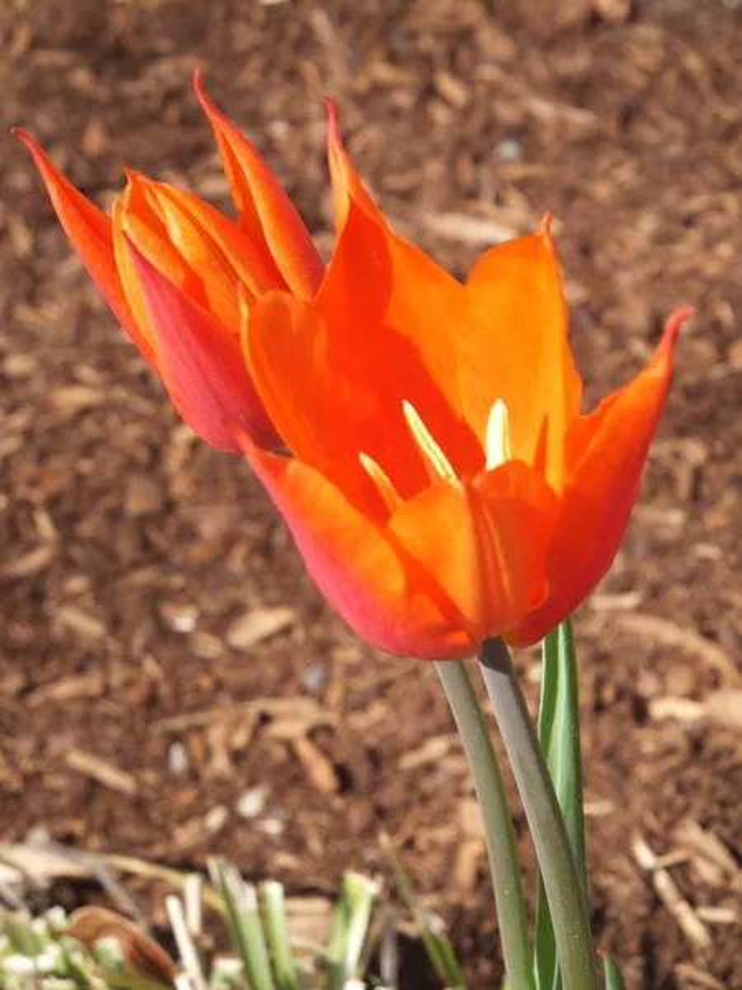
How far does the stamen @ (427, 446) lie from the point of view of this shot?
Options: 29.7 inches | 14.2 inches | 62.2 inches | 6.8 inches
14.2 inches
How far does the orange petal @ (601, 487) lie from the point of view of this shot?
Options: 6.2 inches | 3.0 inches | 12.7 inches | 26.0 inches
12.7 inches
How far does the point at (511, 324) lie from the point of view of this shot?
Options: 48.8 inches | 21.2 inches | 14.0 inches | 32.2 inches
14.0 inches
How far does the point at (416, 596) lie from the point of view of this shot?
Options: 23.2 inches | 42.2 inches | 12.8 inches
12.8 inches
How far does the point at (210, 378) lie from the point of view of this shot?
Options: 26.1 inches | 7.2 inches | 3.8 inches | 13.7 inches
13.7 inches
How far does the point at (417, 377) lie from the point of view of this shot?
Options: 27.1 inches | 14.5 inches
14.5 inches
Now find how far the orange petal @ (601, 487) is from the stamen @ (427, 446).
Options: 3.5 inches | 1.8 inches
1.8 inches
